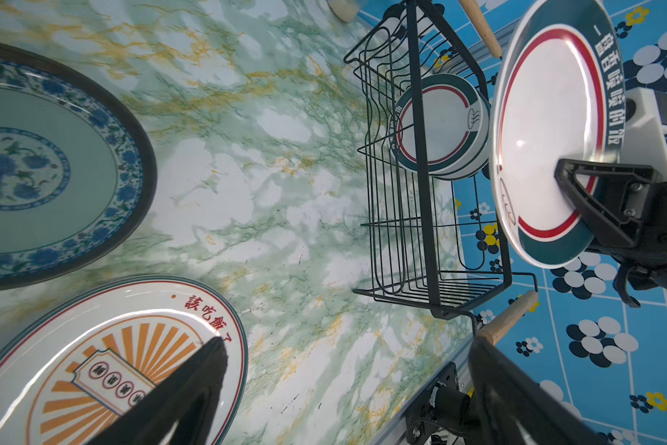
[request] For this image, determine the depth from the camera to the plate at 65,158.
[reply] Around 186 mm.
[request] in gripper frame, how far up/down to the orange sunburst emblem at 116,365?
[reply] Down: 116 mm.
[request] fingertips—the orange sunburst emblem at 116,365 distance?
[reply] Around 233 mm.
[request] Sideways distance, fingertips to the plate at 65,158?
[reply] Left: 208 mm.
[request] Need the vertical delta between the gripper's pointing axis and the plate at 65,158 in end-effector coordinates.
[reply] Up: 36 mm.
